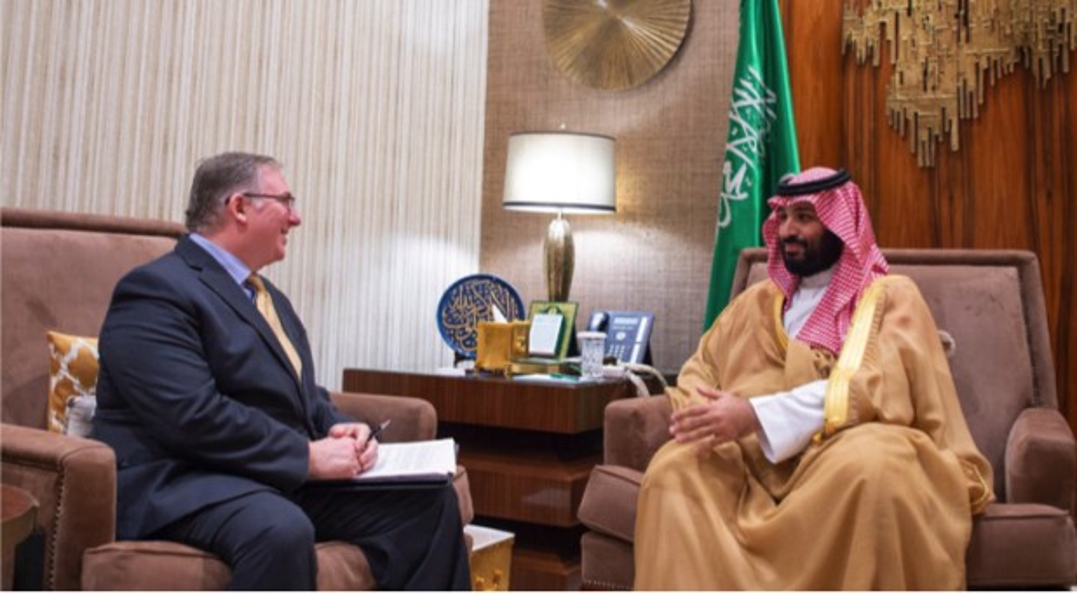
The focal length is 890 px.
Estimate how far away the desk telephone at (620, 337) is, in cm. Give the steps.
Opposite edges: (586, 327), (653, 327)
Physical span across the view ≈ 23.1 cm
Apparent span = 653 - 586 = 67 px
Distance = focal length · physical span / apparent span = 890 · 23.1 / 67 = 306.9 cm
